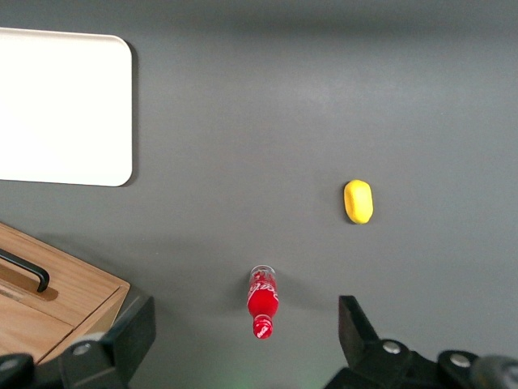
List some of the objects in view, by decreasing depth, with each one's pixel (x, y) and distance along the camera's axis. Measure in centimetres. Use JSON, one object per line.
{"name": "yellow oval object", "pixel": [358, 199], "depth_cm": 56.3}
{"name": "white rectangular tray", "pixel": [65, 99], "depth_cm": 55.6}
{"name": "wooden drawer box", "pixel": [80, 298], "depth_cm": 50.4}
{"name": "red soda bottle", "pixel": [262, 305], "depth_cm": 47.4}

